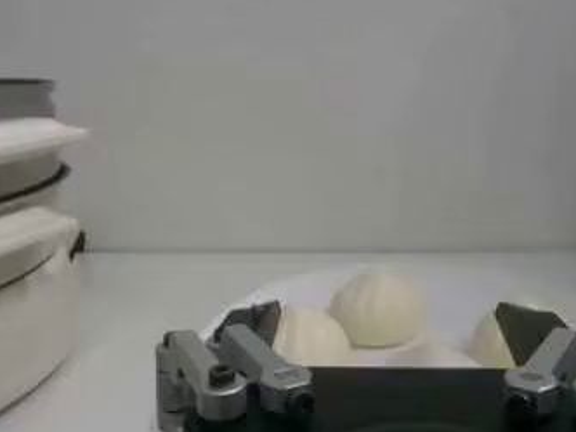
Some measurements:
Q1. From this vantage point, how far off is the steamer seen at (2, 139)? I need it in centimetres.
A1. 31.2 centimetres.

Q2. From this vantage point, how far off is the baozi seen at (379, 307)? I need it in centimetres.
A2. 42.9 centimetres.

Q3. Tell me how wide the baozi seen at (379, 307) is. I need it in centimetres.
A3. Around 7.2 centimetres across.

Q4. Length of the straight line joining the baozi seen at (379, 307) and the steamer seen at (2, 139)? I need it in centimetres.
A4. Around 26.9 centimetres.

